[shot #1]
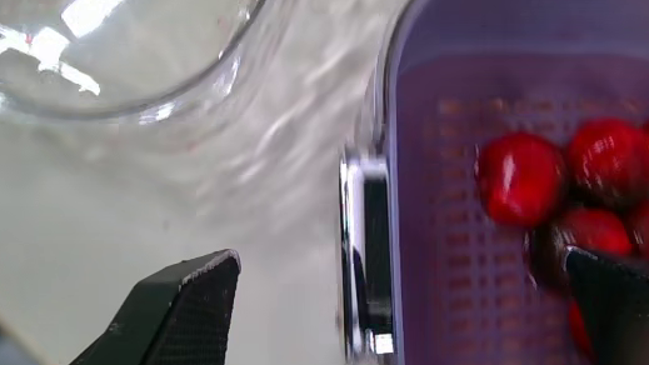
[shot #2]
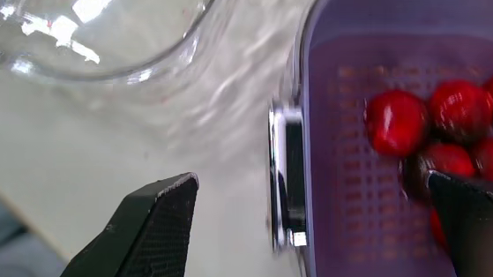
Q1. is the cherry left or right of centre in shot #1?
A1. Right

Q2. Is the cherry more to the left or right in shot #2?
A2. Right

